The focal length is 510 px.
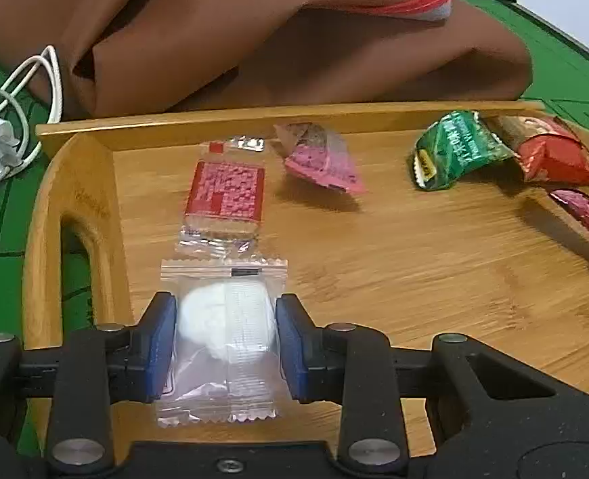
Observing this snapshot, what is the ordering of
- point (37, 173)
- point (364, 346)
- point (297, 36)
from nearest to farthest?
point (364, 346), point (37, 173), point (297, 36)

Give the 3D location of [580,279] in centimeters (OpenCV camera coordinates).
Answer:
(16.1, 2.6, 25.1)

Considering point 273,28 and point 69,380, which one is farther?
point 273,28

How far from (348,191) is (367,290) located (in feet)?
0.177

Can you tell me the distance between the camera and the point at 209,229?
227mm

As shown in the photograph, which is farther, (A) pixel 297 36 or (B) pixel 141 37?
(A) pixel 297 36

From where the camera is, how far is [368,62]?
0.318 meters

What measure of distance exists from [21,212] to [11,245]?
0.025 m

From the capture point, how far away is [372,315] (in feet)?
0.702

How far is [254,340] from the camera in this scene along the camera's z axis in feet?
0.473

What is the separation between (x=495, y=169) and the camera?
0.319 m

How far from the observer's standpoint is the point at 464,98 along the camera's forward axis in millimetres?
359

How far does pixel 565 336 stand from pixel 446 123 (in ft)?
0.478

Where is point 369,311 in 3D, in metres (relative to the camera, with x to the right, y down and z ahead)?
(0.032, 0.031, 0.215)

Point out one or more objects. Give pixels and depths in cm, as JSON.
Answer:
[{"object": "green pea packet", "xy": [456, 149], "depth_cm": 29.0}, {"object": "red nut packet", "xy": [551, 149], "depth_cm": 29.1}, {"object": "white snack", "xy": [226, 332], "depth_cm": 14.5}, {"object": "brown cloth bag", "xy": [233, 13], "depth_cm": 25.3}, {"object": "bamboo tray", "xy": [436, 271], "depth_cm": 24.0}, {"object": "red-checked cracker packet", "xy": [226, 196], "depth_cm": 24.6}]

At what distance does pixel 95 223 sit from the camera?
0.690 feet

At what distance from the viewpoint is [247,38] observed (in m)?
0.257

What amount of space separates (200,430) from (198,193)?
0.124 metres
